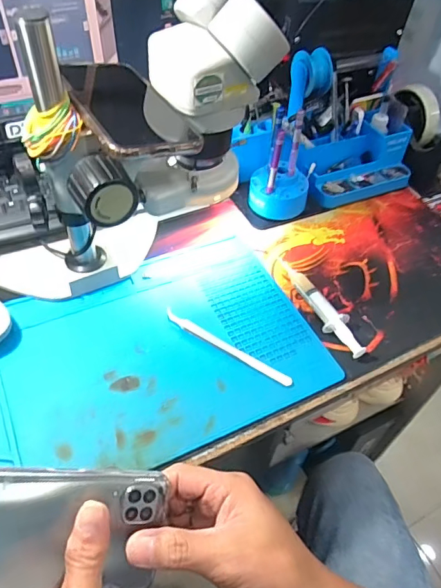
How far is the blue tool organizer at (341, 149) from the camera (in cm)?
62.5
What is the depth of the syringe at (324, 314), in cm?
51.7
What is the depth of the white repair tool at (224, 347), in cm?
47.6
